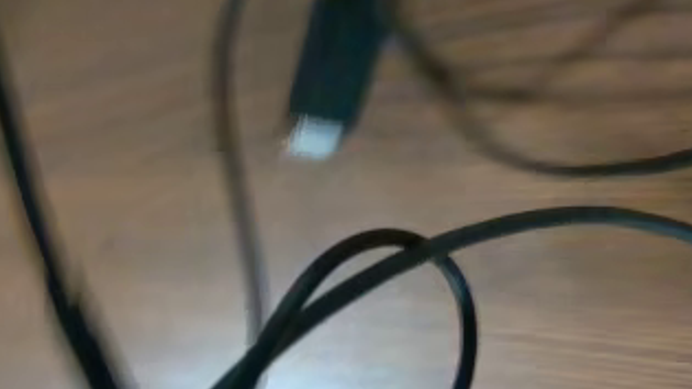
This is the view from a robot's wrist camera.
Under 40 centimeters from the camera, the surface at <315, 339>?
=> yes
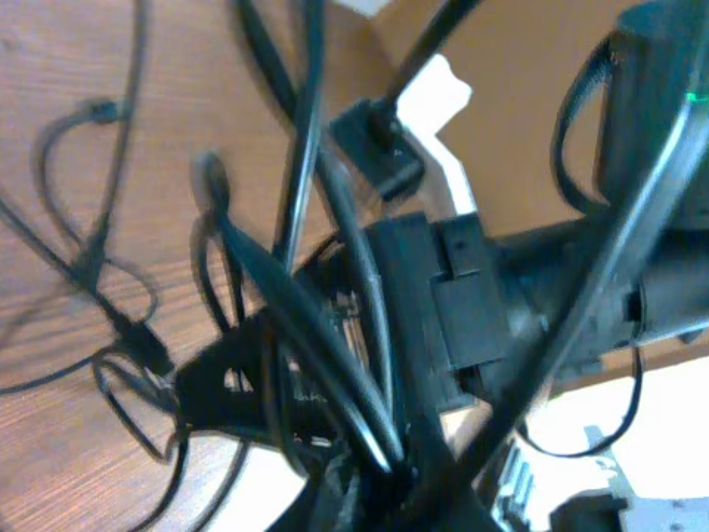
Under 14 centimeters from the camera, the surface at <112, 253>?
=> no
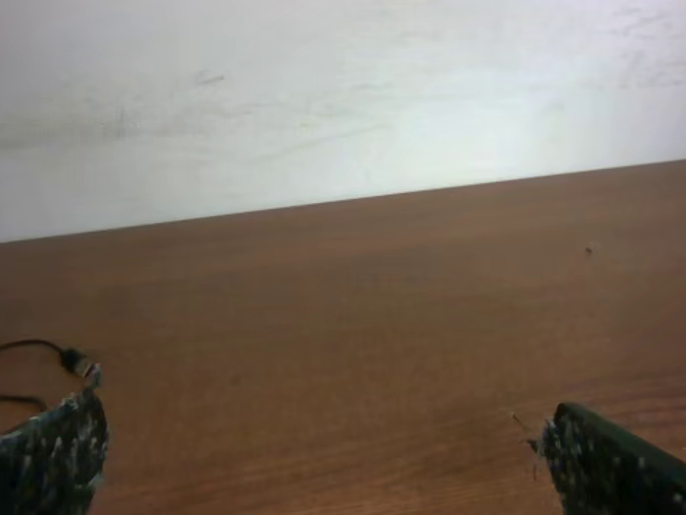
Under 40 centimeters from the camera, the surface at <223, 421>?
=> yes
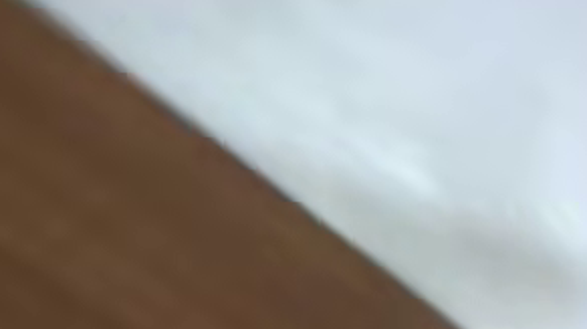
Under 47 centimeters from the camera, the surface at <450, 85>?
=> yes
